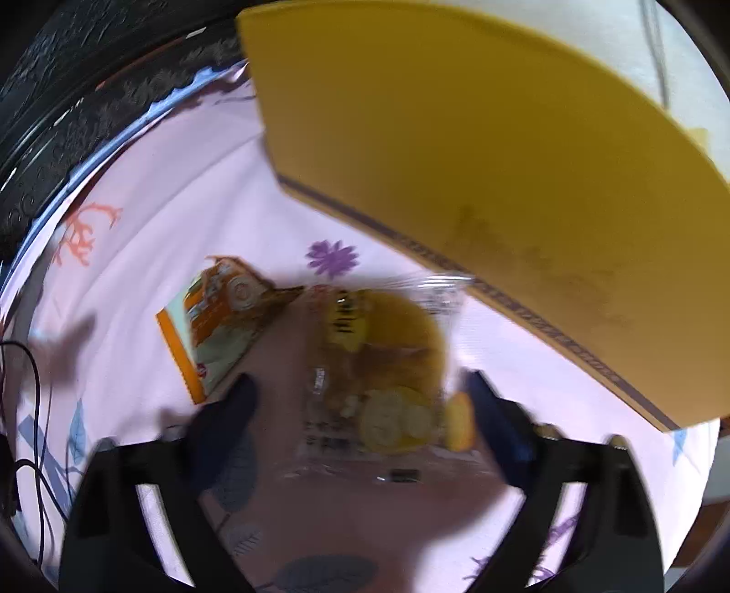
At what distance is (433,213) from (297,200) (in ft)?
0.28

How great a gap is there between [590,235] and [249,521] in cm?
16.3

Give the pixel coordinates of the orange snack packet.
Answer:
[219, 319]

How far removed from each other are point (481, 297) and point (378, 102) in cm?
9.5

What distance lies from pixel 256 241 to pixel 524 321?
0.14m

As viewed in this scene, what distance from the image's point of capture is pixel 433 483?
0.09 meters

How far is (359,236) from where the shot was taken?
14.2 centimetres

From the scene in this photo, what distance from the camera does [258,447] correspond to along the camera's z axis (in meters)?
0.10

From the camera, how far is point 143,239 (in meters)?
0.15

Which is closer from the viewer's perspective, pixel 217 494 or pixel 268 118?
pixel 217 494

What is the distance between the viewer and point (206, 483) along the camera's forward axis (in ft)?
0.20

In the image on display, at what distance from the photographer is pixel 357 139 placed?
100 millimetres

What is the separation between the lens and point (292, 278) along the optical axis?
0.430 ft

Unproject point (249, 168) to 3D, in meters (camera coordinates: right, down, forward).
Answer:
(-0.079, -0.092, 0.171)

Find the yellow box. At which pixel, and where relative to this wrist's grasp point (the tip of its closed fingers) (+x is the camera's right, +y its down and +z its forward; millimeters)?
(479, 183), offset (38, -75, -47)

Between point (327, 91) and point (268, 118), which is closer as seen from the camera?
point (327, 91)

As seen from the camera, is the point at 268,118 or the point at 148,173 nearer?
the point at 268,118

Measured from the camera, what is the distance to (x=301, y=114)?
104mm

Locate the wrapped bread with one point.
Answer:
[379,361]

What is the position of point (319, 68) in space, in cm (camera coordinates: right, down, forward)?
(-1.6, -8.5, 7.7)
